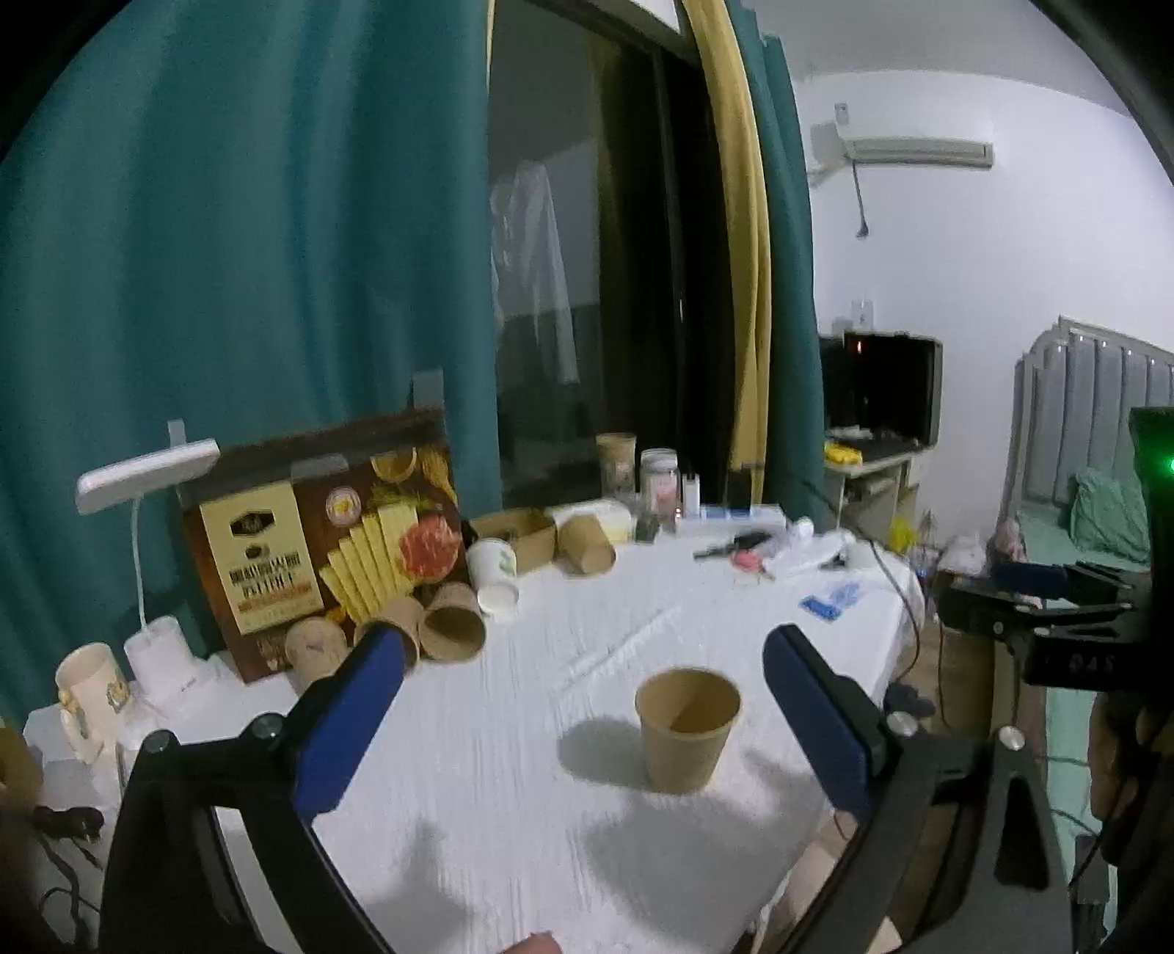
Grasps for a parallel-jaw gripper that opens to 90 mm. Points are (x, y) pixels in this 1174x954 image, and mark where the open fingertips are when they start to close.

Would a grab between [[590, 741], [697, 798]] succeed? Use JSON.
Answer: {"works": false, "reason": "slips"}

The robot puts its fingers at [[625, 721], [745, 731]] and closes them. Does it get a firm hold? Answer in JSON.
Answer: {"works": true}

